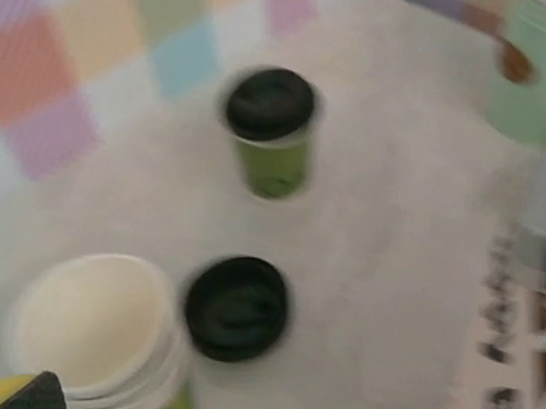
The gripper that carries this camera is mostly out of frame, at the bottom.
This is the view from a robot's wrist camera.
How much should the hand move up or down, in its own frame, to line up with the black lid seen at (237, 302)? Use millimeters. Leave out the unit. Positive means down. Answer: 229
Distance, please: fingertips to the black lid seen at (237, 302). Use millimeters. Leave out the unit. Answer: 406
